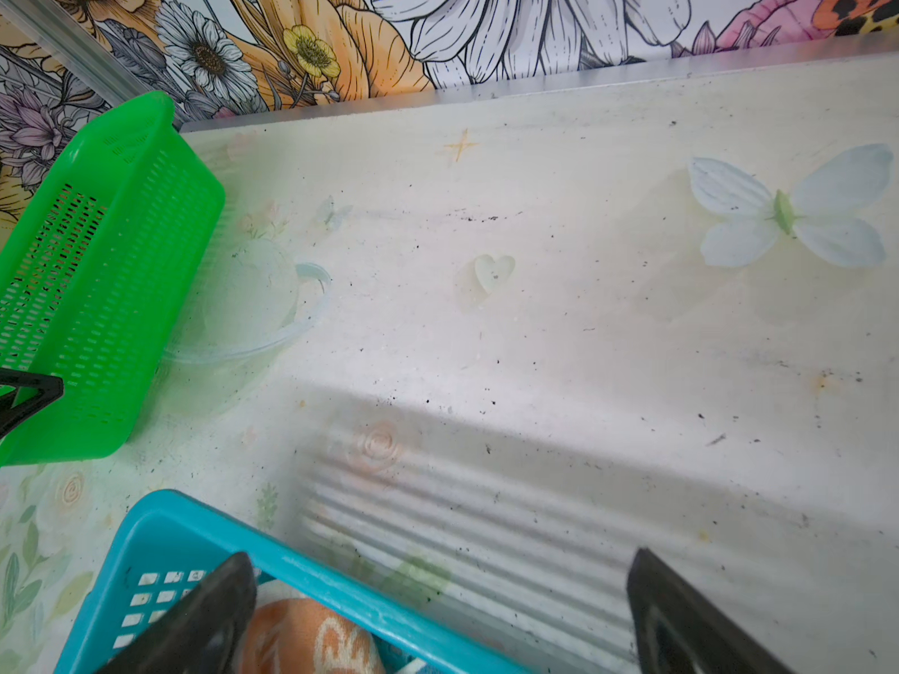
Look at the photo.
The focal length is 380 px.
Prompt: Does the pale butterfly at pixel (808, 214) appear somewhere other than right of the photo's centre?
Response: No.

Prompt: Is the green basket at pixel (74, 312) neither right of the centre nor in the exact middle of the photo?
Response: Yes.

